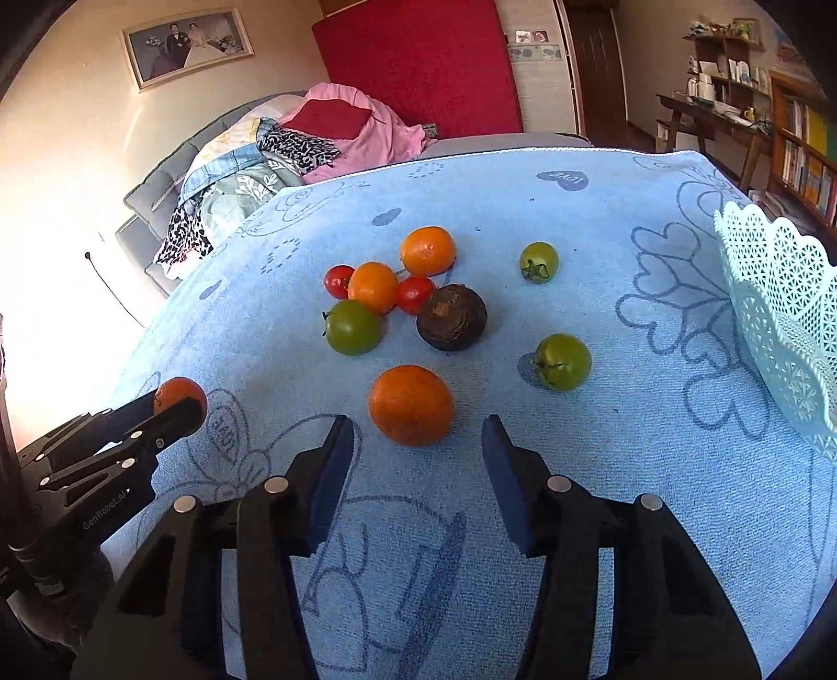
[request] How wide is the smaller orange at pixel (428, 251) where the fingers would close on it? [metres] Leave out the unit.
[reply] 0.041
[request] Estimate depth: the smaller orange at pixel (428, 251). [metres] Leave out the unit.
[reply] 0.227
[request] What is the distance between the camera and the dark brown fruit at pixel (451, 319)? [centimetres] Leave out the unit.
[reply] 17.7
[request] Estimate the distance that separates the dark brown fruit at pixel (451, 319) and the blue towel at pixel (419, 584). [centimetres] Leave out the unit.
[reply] 13.5
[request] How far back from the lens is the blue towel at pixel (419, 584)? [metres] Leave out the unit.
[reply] 0.108
